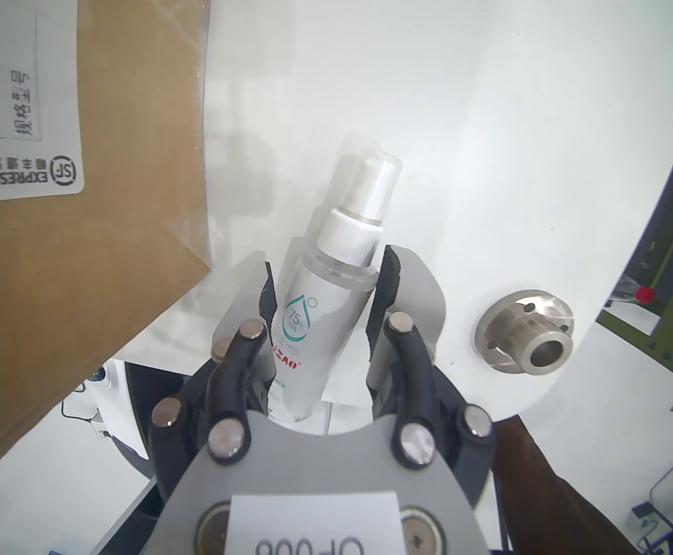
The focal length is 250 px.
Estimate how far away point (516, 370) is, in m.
0.148
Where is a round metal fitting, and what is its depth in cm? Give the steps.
Location: (524, 332)
Edges: (522, 372), (525, 291)
Size in pixels = sqrt((525 - 522)^2 + (372 - 291)^2) = 81 px
Real size ≈ 4.5 cm
Distance = focal length * real size / size in pixels = 250 * 4.5 / 81 = 13.9 cm
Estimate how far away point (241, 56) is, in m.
0.108
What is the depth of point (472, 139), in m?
0.116
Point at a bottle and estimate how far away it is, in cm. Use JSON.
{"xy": [333, 284], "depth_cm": 10.1}
